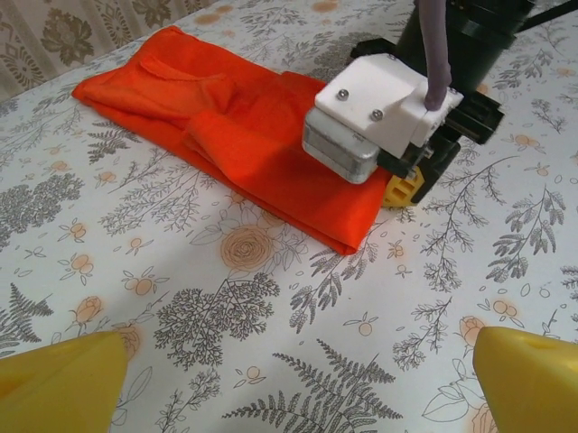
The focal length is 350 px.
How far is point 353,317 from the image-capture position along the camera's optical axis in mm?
224

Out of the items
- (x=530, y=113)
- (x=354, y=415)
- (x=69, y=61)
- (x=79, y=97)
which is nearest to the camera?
(x=354, y=415)

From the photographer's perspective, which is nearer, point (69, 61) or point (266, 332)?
point (266, 332)

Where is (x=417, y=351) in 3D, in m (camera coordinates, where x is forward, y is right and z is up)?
(0.208, 0.075, -0.080)

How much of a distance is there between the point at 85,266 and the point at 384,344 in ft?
0.730

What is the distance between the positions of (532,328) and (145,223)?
28.4 cm

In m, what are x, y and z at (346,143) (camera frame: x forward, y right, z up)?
(0.164, 0.025, 0.034)

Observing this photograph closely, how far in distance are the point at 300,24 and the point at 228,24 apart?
0.360 feet

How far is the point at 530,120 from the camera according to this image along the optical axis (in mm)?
333

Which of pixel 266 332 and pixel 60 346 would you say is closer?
pixel 60 346

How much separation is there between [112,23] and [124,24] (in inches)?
0.68

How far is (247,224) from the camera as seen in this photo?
0.279 metres

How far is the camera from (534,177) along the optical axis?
28.8 centimetres

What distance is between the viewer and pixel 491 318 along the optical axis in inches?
8.55

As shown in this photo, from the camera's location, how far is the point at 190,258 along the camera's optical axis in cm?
26.2

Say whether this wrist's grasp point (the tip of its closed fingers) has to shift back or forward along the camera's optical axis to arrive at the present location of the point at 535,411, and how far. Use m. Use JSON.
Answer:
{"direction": "back", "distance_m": 0.021}

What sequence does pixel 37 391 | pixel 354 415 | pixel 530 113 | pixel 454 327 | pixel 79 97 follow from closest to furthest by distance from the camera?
pixel 37 391 < pixel 354 415 < pixel 454 327 < pixel 530 113 < pixel 79 97

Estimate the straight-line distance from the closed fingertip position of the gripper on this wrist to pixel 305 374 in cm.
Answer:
12.6

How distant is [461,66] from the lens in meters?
0.192

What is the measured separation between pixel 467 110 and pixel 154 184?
0.254m

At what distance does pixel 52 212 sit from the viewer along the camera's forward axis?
0.303 m

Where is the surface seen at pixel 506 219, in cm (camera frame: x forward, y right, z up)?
(26.3, 16.2, -0.2)

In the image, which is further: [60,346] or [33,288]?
[33,288]

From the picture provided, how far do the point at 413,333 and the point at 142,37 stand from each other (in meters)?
0.536

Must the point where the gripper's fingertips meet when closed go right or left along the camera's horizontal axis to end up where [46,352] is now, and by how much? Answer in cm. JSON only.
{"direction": "left", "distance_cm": 5.8}

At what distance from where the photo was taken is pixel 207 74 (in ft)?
1.314

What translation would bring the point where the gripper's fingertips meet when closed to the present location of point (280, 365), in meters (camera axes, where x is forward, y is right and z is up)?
(0.116, -0.009, -0.055)
